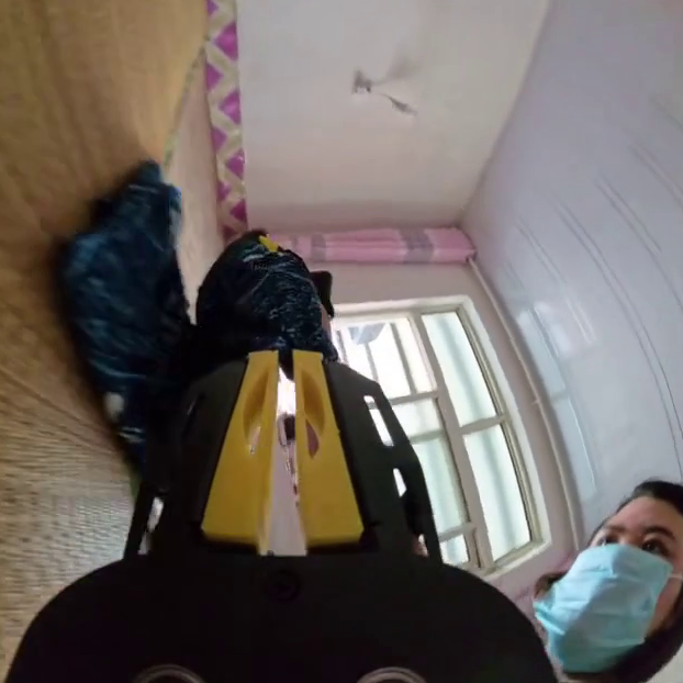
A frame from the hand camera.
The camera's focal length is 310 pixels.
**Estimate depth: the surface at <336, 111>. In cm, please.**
It's roughly 169 centimetres from the lens.

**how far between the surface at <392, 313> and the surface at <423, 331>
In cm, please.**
Approximately 30 centimetres.

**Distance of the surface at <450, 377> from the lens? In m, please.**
I'd say 2.52 metres.

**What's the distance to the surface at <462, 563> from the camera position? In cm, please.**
Depth: 185 centimetres.

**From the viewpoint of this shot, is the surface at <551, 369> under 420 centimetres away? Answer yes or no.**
yes

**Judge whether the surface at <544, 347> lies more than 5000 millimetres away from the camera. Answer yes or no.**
no

